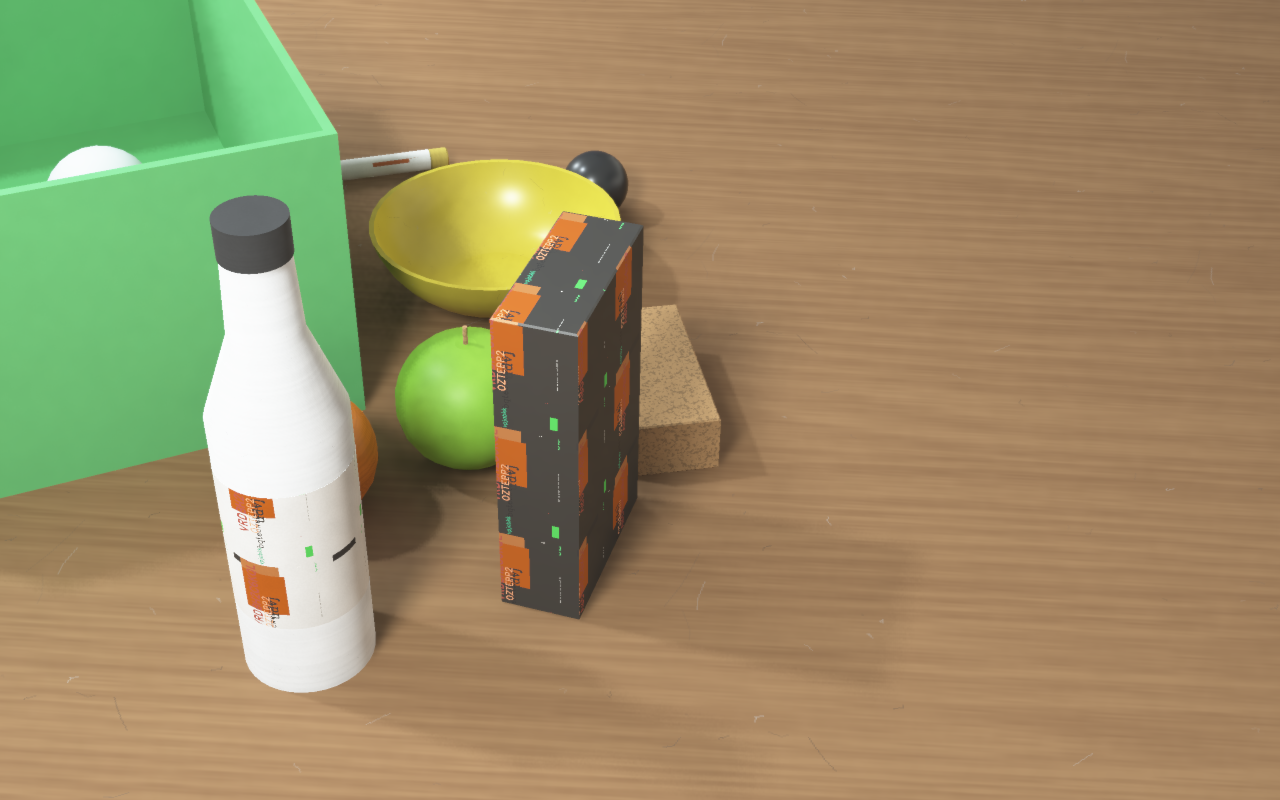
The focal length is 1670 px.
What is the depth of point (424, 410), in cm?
83.8
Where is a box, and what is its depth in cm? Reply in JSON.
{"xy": [567, 410], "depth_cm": 71.7}
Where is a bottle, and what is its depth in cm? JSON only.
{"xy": [284, 465], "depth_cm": 67.3}
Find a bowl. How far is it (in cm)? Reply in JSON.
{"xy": [476, 227], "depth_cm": 105.0}
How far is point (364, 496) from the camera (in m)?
0.860
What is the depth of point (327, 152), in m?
0.819
